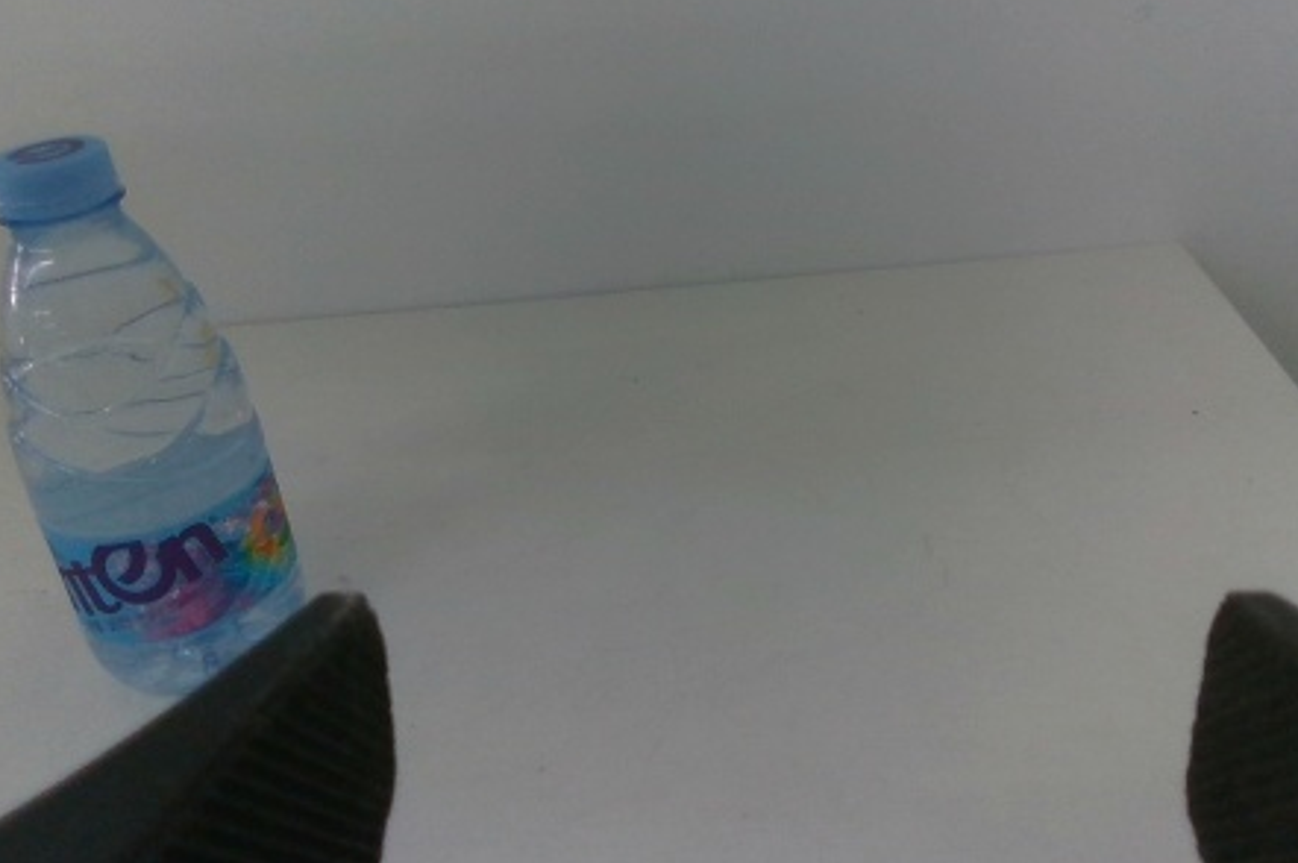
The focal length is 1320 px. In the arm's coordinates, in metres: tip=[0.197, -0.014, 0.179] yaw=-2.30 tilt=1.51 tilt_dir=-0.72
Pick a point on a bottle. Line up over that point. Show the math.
Bottle: pixel (139, 441)
Going straight down, the gripper lands: below the picture
Offset right in the picture: about -0.176 m
Offset up in the picture: about 0.227 m
Picture right, in the arm's axes = (cos(yaw), sin(yaw)) = (cos(-2.30), sin(-2.30)) = (-0.666, -0.746)
Picture up, in the arm's axes = (-sin(yaw), cos(yaw)) = (0.746, -0.666)
Move = offset right * picture right + offset up * picture up = -0.176 * (-0.666, -0.746) + 0.227 * (0.746, -0.666) = (0.287, -0.020) m
Target = tip + move = (0.197, -0.014) + (0.287, -0.020) = (0.484, -0.034) m
Distance to move = sqrt(0.287^2 + (-0.020)^2) = 0.288 m
Already lined up (within 0.02 m)? 0.288 >= 0.02, so no
